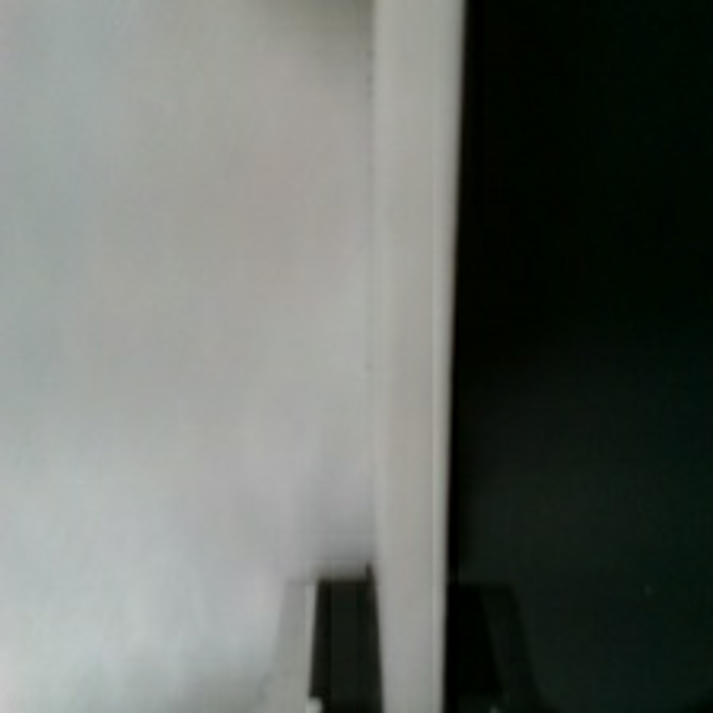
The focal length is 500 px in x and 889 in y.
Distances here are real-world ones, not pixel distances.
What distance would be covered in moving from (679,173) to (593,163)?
14 mm

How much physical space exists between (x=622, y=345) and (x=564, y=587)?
28 millimetres

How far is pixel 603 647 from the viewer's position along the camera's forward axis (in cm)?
9.9

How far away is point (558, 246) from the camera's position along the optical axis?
0.273 feet

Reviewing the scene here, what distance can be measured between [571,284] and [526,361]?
0.010 m

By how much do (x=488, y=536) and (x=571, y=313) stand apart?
0.027 metres

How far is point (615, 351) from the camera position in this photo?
0.087 m

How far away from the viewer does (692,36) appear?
0.078 m

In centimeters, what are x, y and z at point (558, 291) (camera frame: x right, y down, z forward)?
(3.3, -0.6, 8.5)

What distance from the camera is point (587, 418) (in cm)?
9.0

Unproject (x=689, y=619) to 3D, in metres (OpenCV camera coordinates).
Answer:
(0.065, 0.030, 0.099)

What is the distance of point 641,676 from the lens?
102 mm

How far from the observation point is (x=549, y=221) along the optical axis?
82mm

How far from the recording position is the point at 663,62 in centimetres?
7.8

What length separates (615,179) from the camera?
82mm

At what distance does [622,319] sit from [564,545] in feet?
0.084

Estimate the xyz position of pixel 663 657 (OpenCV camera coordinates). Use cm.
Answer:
(6.0, 3.4, 10.1)
